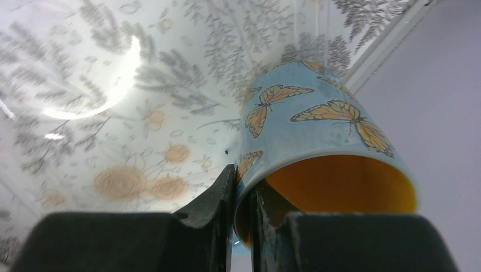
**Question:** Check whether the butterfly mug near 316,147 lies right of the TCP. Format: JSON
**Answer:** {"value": true}

